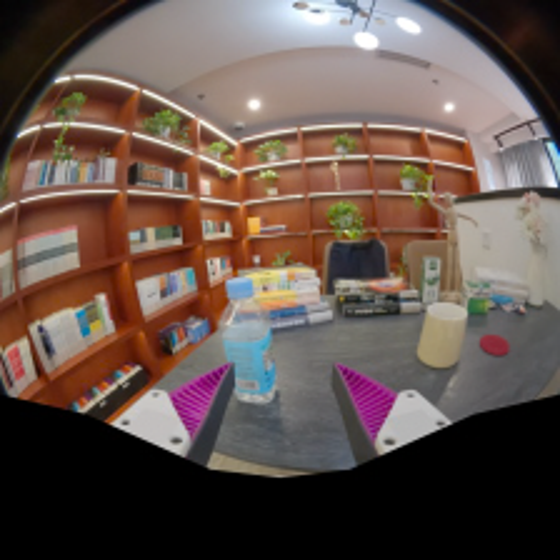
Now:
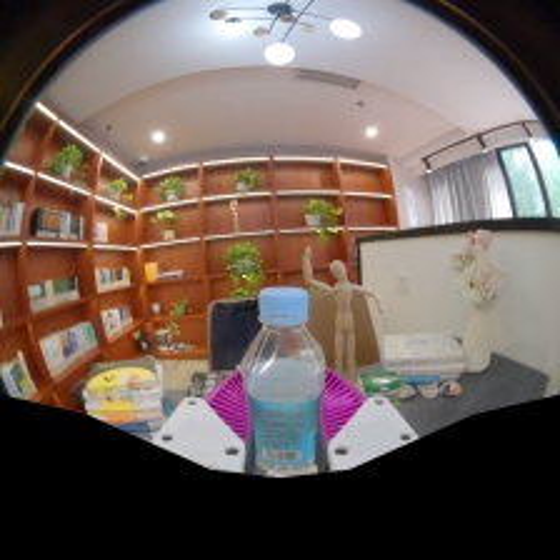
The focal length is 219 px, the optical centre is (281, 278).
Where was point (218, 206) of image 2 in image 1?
[319, 167]
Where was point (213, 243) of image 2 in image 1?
[316, 201]
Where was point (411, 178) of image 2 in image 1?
[488, 153]
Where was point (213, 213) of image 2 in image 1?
[315, 174]
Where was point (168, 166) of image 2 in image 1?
[265, 131]
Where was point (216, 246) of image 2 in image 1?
[318, 203]
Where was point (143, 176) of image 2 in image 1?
[241, 140]
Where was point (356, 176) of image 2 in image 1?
[441, 147]
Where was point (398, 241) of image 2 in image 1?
[482, 202]
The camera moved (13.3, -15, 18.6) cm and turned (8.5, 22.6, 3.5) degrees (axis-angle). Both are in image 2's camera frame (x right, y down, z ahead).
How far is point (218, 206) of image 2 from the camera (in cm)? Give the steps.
In image 1: (319, 167)
Lens distortion: too large to triangulate
Depth by eye ≈ 237.1 cm
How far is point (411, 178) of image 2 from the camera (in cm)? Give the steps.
In image 1: (488, 153)
Lens distortion: too large to triangulate
Depth by eye ≈ 242.0 cm
